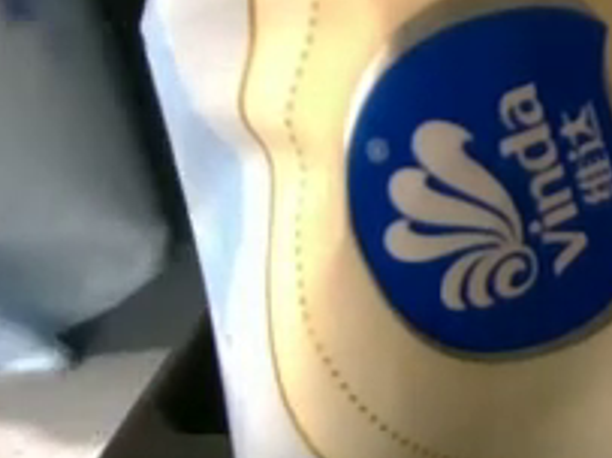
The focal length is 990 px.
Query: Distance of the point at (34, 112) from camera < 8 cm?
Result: no
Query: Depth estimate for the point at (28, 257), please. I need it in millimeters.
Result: 179
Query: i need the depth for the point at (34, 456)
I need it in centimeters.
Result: 20.8
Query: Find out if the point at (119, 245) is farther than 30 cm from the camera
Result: no
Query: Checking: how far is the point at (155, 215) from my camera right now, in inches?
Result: 8.1
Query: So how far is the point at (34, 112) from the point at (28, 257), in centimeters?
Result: 2.8
